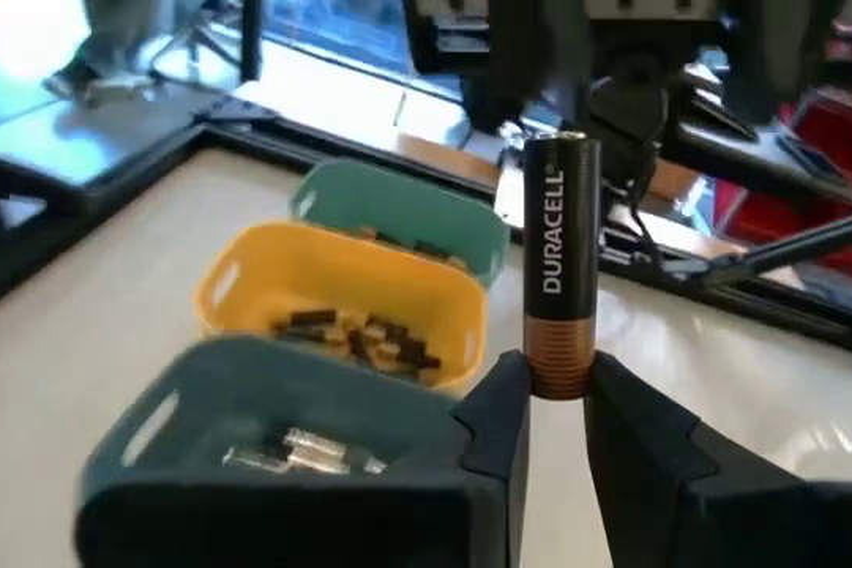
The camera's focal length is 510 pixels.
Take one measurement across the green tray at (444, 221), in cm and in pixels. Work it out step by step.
Physical size ≈ 16.1 cm
Opposite edges: (304, 179), (505, 252)
Apparent size = √((505 - 304)² + (252 - 179)²) = 214 px
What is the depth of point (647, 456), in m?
0.07
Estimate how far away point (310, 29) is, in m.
3.04
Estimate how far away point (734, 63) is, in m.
0.17
